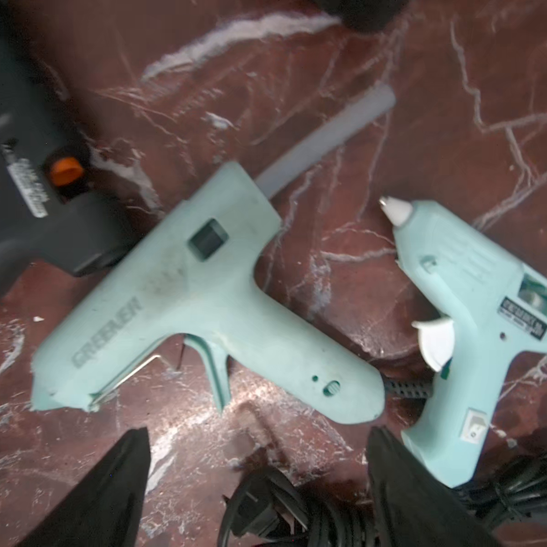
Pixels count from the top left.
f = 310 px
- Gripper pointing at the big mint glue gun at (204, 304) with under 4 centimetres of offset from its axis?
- yes
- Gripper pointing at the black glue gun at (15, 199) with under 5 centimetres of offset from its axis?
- no
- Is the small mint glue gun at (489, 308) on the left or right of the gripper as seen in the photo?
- right
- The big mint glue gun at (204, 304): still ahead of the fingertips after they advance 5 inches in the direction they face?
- no
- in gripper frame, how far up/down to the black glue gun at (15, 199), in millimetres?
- up 51 millimetres
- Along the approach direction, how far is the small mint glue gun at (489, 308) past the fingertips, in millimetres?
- about 67 millimetres
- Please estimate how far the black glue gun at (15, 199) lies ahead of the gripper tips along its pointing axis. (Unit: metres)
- about 0.079 metres
